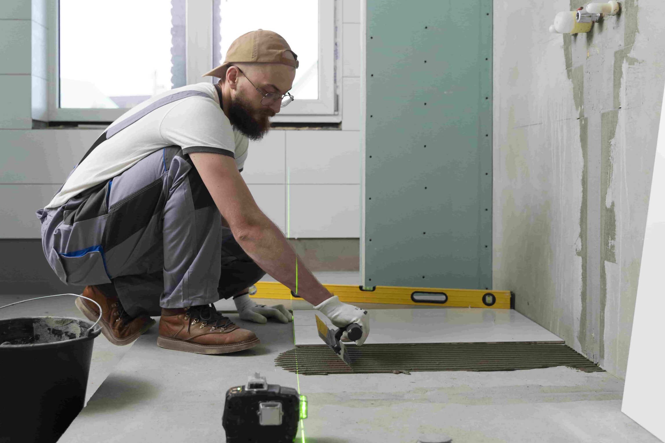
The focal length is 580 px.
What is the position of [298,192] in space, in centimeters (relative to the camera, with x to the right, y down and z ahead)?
(-18, -15, 307)

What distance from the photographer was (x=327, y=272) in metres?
3.03

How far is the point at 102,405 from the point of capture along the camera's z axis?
1.16m

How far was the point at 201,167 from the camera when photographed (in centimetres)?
144

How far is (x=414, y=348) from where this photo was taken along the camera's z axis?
5.29 ft

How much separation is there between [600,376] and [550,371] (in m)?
0.11

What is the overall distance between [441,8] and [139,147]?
1250 mm

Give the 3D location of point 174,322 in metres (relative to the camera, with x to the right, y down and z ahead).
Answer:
(-0.43, 0.27, 1.57)

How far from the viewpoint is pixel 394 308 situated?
216 cm

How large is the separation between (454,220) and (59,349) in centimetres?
151

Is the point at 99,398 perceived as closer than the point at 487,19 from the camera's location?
Yes

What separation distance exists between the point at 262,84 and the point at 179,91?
24 centimetres

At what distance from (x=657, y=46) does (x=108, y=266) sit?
1447mm

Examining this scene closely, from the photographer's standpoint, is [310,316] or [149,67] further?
[149,67]

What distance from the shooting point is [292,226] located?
10.1 feet

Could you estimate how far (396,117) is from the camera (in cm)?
219

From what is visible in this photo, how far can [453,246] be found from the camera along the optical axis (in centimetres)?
222

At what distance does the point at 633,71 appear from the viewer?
1280mm

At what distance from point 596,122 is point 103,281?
54.7 inches

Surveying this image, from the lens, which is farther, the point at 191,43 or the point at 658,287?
the point at 191,43

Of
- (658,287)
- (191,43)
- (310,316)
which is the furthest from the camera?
(191,43)

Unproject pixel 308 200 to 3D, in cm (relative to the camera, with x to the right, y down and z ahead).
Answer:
(-13, -11, 308)

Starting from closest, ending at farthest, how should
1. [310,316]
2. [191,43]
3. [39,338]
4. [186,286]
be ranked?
[39,338], [186,286], [310,316], [191,43]
